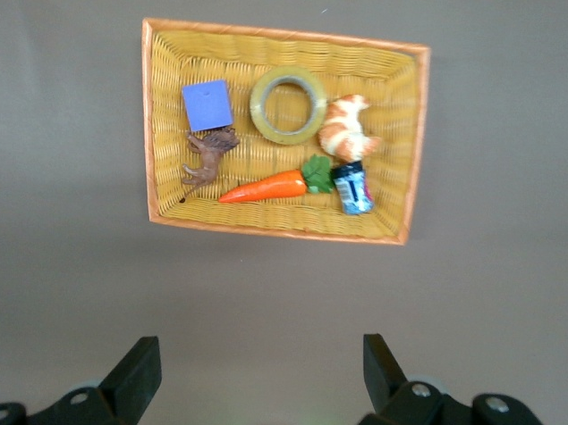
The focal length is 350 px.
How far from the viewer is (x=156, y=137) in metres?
0.498

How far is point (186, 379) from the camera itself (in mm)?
635

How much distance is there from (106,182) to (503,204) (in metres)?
0.662

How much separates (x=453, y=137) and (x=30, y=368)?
0.847m

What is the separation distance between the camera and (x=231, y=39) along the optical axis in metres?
0.476

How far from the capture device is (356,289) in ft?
1.984

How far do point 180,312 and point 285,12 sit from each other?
52.2cm

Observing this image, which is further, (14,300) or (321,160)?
(14,300)

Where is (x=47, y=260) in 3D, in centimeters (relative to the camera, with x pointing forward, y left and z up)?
(59.2, 40.7, -8.2)

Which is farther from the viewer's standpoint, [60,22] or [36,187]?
[36,187]

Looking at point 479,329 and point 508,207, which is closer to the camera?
point 508,207

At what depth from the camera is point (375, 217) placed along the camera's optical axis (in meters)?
0.568

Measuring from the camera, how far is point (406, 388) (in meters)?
0.106

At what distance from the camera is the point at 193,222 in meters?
0.521

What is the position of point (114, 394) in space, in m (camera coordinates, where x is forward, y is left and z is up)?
(0.112, 0.056, -0.060)

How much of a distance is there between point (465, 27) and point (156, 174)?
0.518 metres

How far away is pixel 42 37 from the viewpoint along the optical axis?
0.526 m

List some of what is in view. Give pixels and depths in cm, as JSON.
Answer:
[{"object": "tape", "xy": [287, 104], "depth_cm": 54.5}]
